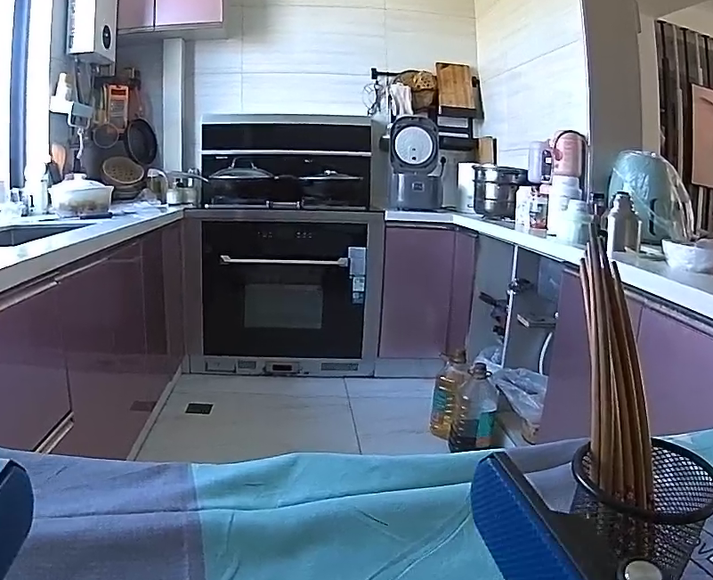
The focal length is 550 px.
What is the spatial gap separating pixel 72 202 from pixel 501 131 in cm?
215.0

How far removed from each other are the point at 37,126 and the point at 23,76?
258mm

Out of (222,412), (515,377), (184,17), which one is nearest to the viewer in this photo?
(515,377)

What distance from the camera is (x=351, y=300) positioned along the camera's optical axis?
2.624 meters

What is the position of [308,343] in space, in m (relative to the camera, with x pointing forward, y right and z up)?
(2.651, -0.231, -0.258)

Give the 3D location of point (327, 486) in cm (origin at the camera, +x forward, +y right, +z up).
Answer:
(39.0, -1.8, -14.5)

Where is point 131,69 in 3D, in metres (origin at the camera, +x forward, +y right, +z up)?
(2.748, -1.226, 1.275)

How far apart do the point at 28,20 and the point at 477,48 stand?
8.033 feet

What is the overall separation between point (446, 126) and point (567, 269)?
1.773 m

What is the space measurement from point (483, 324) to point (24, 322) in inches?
70.70

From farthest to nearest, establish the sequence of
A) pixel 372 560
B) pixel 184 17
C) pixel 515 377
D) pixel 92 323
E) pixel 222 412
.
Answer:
1. pixel 184 17
2. pixel 222 412
3. pixel 515 377
4. pixel 92 323
5. pixel 372 560

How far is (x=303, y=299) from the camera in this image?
260.2 centimetres

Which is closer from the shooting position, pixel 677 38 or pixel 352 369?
pixel 352 369

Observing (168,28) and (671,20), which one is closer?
(168,28)

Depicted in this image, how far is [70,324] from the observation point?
1134 mm

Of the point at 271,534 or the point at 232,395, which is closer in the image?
the point at 271,534

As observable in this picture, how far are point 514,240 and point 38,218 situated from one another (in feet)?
5.916

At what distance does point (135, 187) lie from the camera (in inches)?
105.85

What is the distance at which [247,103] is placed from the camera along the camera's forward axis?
2.920 m

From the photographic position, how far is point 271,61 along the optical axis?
289.2 cm

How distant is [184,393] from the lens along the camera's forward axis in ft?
7.686

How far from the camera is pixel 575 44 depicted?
1.894m

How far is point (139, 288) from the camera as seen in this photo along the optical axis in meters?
1.779
